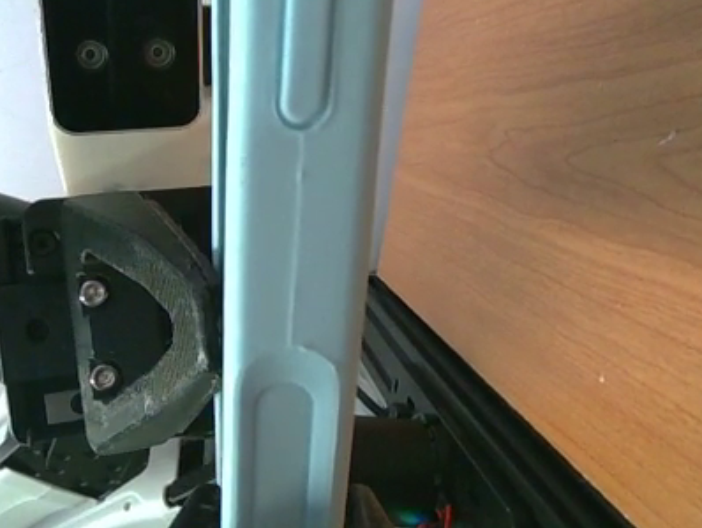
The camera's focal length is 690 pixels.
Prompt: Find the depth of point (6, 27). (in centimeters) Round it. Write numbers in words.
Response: fifty-eight centimetres

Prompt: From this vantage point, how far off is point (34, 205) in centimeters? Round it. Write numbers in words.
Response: sixteen centimetres

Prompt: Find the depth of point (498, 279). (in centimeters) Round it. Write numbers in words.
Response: thirty-eight centimetres

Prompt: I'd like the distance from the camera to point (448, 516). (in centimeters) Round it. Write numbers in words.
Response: thirty-seven centimetres

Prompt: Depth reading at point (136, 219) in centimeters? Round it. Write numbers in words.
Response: fourteen centimetres

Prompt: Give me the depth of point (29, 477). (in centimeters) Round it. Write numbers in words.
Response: thirty-two centimetres

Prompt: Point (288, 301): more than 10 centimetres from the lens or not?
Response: no

